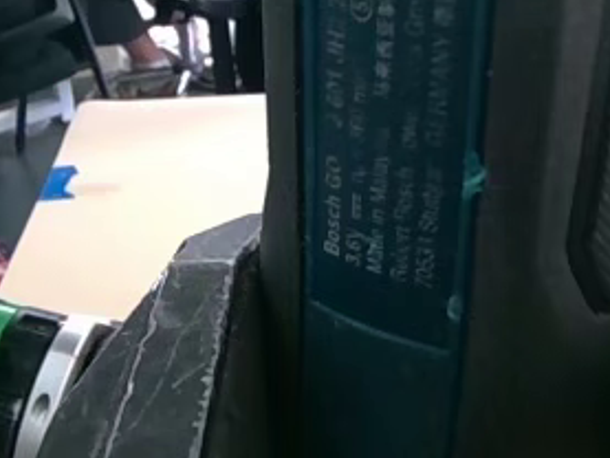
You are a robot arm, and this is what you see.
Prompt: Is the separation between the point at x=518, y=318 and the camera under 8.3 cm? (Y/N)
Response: Y

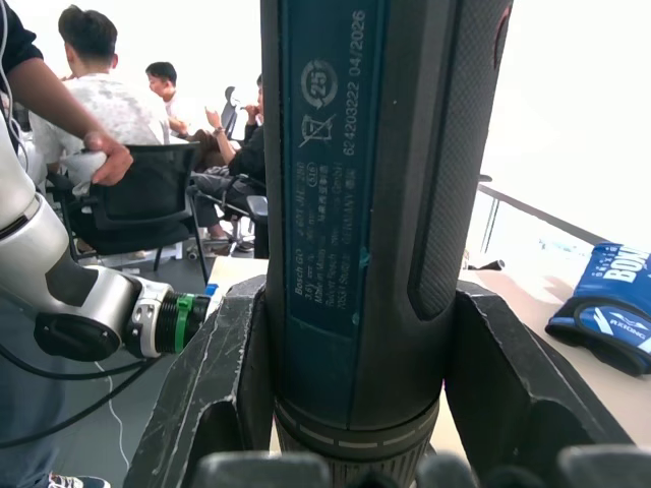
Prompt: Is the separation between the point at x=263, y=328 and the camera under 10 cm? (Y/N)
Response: Y

